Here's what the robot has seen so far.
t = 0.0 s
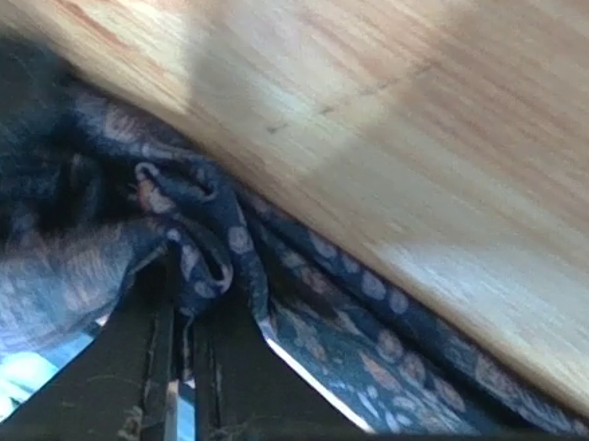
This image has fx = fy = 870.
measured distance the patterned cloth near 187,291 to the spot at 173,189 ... 16 millimeters
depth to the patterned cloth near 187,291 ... 126 millimeters
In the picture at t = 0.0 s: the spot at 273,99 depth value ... 97 millimeters
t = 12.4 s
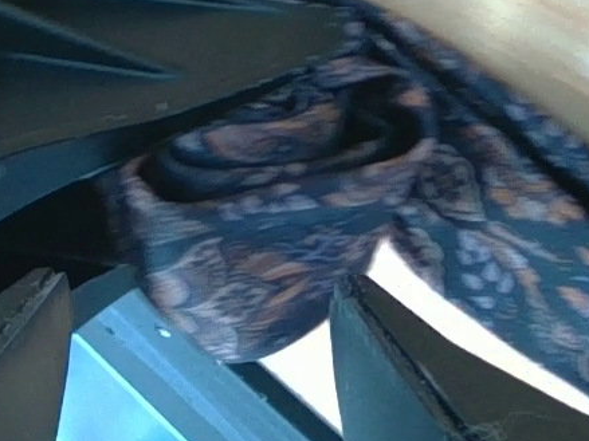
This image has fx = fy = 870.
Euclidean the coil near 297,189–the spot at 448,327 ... 81 millimeters
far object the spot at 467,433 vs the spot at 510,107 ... the spot at 510,107
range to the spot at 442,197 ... 187 millimeters
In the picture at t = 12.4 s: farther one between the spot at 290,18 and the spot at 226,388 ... the spot at 226,388
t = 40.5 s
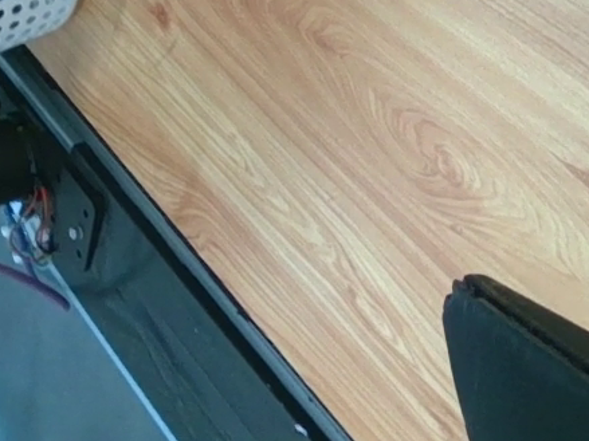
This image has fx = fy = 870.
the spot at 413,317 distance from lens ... 391 millimeters
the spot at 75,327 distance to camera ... 683 millimeters
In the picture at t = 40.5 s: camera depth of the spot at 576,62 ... 299 millimeters
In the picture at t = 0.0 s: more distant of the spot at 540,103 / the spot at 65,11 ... the spot at 65,11
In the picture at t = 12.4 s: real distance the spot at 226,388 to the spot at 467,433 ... 310 millimeters
